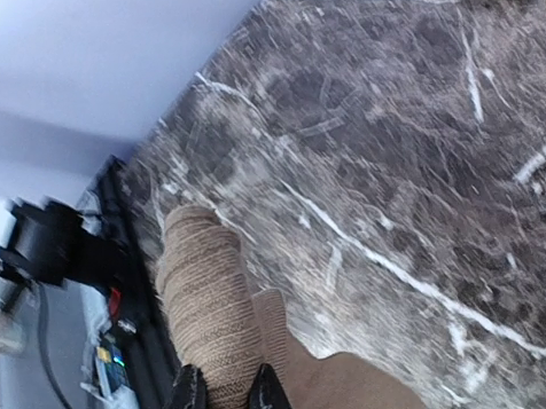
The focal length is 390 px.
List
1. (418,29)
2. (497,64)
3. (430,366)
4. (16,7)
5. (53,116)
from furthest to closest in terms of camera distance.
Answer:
(53,116) → (16,7) → (418,29) → (497,64) → (430,366)

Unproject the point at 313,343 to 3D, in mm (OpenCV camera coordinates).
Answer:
(31, 100, 272)

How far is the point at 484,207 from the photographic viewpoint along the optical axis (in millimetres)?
233

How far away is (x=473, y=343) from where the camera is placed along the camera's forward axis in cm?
20.7

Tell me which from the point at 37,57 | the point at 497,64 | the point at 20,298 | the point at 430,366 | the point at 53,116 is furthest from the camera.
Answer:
the point at 20,298

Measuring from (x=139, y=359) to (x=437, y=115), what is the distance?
1.189 ft

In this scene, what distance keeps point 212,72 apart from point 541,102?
397 mm

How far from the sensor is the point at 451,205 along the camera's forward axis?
247 mm

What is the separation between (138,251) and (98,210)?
5.71 inches

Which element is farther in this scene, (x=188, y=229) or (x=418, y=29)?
(x=418, y=29)

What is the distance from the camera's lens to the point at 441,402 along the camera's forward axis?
20.3 cm

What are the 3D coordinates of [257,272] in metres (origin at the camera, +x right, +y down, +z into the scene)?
(-0.013, 0.057, 0.329)

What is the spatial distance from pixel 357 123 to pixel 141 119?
38.8cm

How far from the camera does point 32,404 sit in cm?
47.5

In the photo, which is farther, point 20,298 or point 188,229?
point 20,298

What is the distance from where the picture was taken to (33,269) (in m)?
0.336

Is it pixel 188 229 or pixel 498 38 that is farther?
pixel 498 38

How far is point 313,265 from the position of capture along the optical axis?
0.980 feet

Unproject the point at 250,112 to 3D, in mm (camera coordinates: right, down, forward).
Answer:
(-23, -99, 415)

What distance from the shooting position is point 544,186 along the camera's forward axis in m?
0.210

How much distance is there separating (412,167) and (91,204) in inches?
19.58

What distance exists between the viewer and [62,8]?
423 millimetres

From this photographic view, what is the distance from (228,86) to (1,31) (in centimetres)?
32.4
